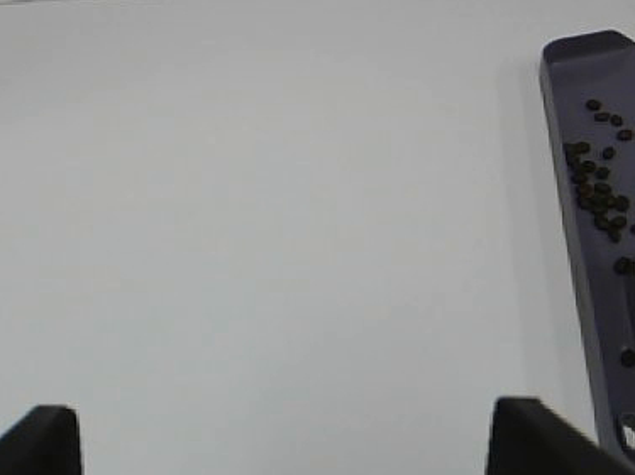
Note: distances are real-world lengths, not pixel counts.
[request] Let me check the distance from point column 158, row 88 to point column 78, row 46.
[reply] Approx. 89 mm
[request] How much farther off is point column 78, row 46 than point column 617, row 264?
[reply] Approx. 168 mm
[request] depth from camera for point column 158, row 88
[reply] Approx. 596 mm
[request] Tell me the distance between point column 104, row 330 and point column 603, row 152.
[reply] Approx. 323 mm
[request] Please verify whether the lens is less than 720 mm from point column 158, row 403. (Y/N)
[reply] Y
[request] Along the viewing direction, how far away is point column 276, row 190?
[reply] Approx. 522 mm
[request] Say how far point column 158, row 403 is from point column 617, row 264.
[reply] Approx. 258 mm
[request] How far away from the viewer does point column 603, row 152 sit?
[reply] Approx. 533 mm
